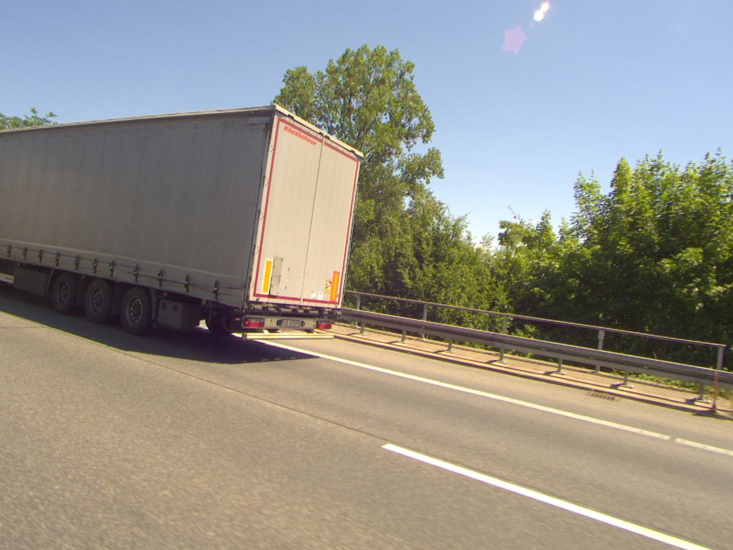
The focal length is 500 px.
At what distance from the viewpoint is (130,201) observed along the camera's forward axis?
972 centimetres

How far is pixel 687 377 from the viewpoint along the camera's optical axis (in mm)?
9610

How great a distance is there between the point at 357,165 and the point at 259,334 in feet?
10.6

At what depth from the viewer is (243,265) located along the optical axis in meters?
7.97

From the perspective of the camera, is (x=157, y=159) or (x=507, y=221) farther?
(x=507, y=221)

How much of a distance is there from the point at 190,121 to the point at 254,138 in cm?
172

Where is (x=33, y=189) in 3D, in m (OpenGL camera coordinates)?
(-7.75, 1.92, -11.79)

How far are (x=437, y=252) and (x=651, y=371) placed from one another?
7.84 meters

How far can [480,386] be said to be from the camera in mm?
8939

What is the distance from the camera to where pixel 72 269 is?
10616 millimetres

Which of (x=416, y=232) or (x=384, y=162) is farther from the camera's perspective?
(x=416, y=232)

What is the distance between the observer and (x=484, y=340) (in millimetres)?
11820

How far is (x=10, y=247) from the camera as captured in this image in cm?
1216

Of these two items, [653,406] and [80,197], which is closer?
[653,406]

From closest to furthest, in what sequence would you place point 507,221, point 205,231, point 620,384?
point 205,231 → point 620,384 → point 507,221

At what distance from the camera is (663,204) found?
14446 millimetres

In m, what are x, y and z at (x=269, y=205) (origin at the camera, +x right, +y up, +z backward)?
(-1.50, 1.03, -7.76)

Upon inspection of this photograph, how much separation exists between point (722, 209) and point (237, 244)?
41.8 ft

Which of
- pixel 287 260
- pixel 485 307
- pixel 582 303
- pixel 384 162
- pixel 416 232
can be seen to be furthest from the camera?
pixel 416 232

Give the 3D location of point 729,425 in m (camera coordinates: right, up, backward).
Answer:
(6.12, -2.43, -8.42)

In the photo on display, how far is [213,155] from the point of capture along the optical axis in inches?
338

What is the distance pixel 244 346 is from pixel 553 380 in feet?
21.0

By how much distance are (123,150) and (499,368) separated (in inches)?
356
